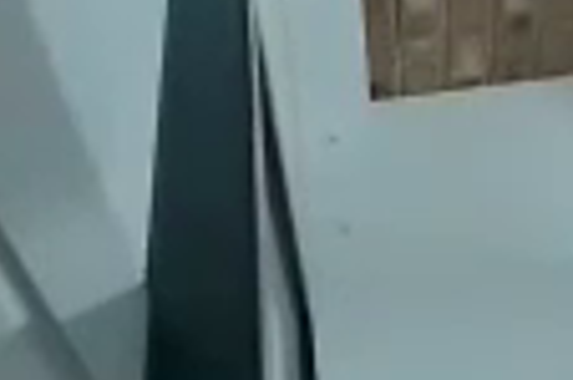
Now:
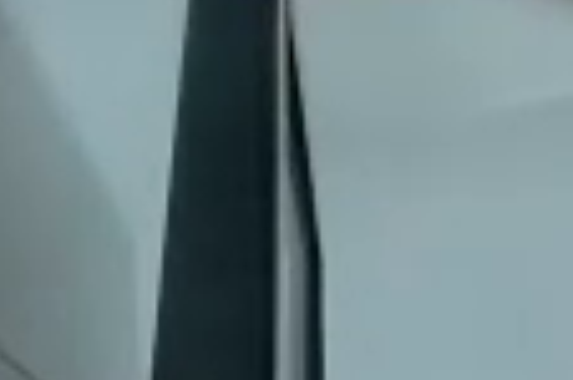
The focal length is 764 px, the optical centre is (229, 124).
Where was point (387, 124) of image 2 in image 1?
[503, 256]
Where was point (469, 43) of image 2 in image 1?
out of view
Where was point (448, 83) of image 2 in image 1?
[567, 219]
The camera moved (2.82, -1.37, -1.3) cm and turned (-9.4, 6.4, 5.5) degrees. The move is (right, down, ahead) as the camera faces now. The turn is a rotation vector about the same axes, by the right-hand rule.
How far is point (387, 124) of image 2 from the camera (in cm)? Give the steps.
In image 1: (503, 256)
Lens distortion: too large to triangulate
Depth ≈ 74.6 cm
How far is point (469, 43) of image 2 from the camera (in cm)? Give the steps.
In image 1: out of view, so can't triangulate
Depth ≈ 78.5 cm
